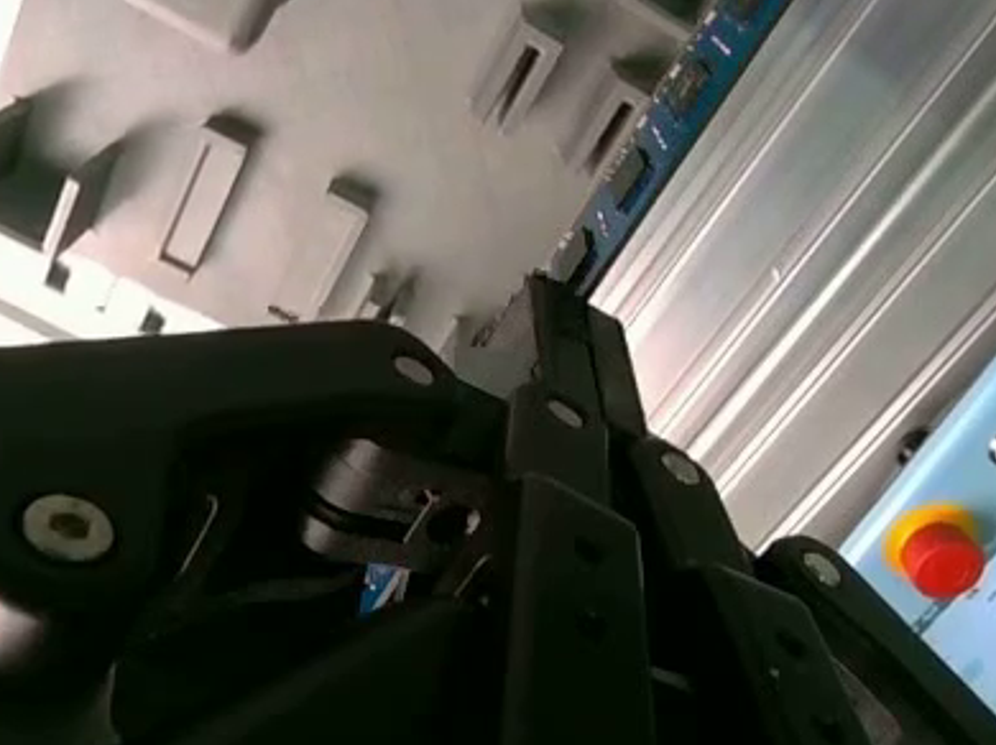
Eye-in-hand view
distance camera the red button at (943, 562)
I need it in millimeters. Answer in JSON.
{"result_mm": 381}
Please work out how wide the red button at (943, 562) is. I need it in millimeters. Answer in JSON.
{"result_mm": 30}
